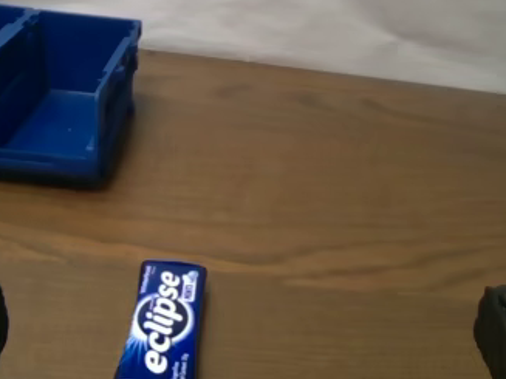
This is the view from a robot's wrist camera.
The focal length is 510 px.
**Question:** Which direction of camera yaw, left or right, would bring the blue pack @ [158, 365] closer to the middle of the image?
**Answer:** left

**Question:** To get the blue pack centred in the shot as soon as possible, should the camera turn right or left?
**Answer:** left

